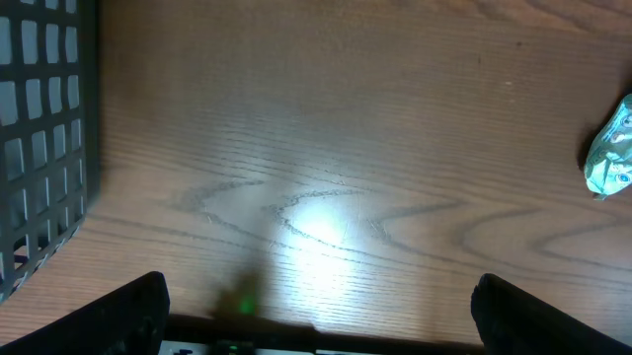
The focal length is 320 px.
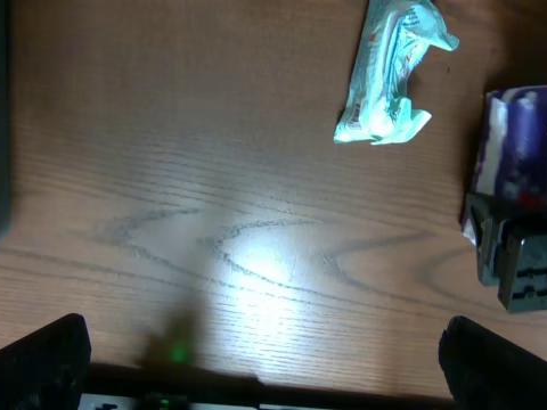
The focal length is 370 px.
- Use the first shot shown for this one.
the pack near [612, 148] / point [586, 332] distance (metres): 0.35
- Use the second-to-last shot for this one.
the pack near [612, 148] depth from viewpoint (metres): 0.31
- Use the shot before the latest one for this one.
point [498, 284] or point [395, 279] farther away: point [395, 279]
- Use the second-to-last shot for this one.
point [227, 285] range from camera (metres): 0.39
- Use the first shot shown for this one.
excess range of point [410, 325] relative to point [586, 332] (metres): 0.35
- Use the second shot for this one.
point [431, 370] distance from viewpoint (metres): 0.41
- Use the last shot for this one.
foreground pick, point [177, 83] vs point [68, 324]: point [68, 324]
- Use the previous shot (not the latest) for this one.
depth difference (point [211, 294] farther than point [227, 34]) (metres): 0.10
